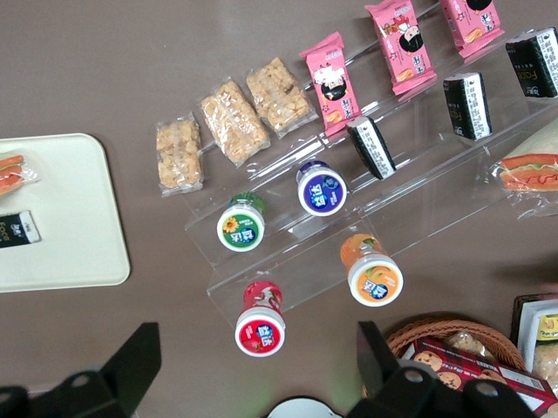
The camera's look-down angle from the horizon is 74 degrees.
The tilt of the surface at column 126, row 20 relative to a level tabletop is 0 degrees.
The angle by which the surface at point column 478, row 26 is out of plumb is 85 degrees.
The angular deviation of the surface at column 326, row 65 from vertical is 88 degrees.
